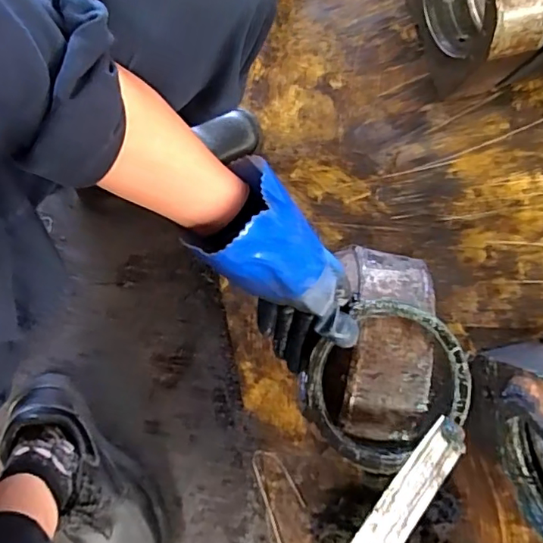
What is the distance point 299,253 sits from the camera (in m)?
0.459

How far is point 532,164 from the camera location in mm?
802

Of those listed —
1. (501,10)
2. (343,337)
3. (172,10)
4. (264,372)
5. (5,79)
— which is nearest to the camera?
(5,79)

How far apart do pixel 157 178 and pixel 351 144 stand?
484 millimetres

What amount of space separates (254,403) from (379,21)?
61.7 cm

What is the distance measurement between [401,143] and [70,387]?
23.12 inches

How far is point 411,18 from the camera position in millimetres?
796

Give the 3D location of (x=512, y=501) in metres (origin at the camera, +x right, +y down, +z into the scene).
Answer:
(0.325, 0.293, 0.787)

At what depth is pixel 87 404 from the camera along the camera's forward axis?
2.519ft

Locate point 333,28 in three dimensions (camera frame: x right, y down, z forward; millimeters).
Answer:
(102, -398, 790)

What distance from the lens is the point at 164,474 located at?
0.777 m

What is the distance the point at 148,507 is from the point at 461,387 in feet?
1.410

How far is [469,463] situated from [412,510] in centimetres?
30.4

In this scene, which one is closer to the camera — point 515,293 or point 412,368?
point 412,368

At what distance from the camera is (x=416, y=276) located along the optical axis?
1.912 feet

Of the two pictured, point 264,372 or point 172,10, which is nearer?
point 172,10

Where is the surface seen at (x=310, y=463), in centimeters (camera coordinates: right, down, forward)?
(5.3, 24.4, 78.2)

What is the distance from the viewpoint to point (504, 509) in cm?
78.8

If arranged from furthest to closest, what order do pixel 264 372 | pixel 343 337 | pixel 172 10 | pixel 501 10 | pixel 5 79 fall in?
pixel 264 372 → pixel 501 10 → pixel 343 337 → pixel 172 10 → pixel 5 79

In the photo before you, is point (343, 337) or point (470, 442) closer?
point (343, 337)

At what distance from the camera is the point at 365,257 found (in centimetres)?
59.5

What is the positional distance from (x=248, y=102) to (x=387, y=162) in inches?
9.32

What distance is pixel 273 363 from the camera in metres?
0.780
